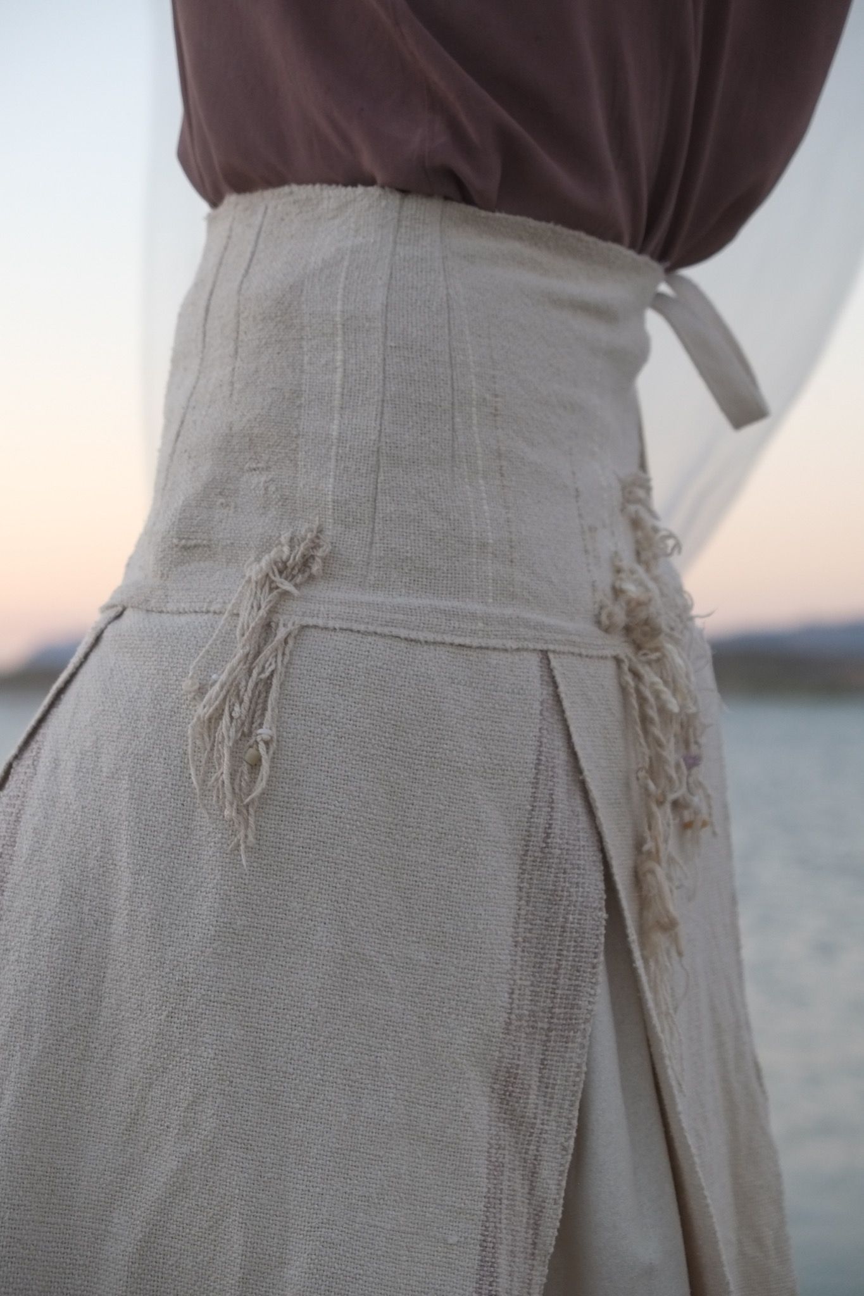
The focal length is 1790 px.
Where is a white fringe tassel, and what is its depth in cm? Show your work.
Pixel: (657, 731)
Opposite edges: (642, 472), (673, 1053)
Size in pixels = √((673 - 642)² + (1053 - 472)²) = 582 px
Physical size ≈ 31.2 cm
Depth = focal length × physical size / size in pixels = 1790 × 31.2 / 582 = 96.0 cm
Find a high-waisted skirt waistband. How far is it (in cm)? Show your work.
Pixel: (400, 415)
Opposite edges: (168, 411), (637, 423)
Size in pixels = √((637 - 168)² + (423 - 411)²) = 469 px
Physical size ≈ 24.5 cm
Depth = focal length × physical size / size in pixels = 1790 × 24.5 / 469 = 93.5 cm
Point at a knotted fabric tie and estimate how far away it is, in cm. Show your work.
Pixel: (711, 348)
Opposite edges: (666, 274), (756, 420)
Size in pixels = √((756 - 666)² + (420 - 274)²) = 172 px
Physical size ≈ 10.6 cm
Depth = focal length × physical size / size in pixels = 1790 × 10.6 / 172 = 110.3 cm
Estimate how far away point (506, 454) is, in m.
0.93
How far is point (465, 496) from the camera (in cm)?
91.7
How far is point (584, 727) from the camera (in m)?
0.91
